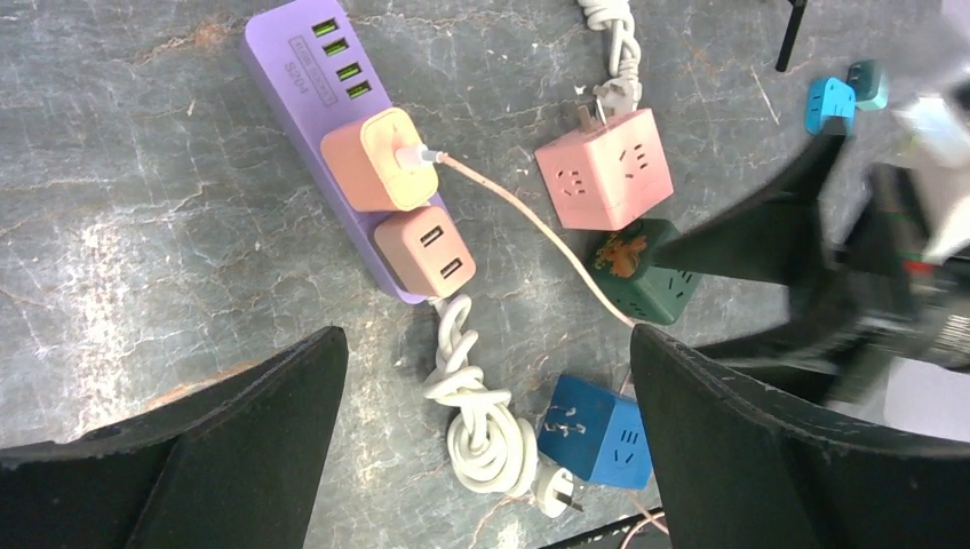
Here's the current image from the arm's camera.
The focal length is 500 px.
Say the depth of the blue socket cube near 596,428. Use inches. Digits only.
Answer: 13.0
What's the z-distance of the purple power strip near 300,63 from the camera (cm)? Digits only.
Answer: 23.1
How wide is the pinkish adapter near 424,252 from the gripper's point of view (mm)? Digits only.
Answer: 38
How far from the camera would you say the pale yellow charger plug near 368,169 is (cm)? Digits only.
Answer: 21.1
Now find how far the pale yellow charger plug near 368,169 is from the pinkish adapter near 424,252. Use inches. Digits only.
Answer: 1.7
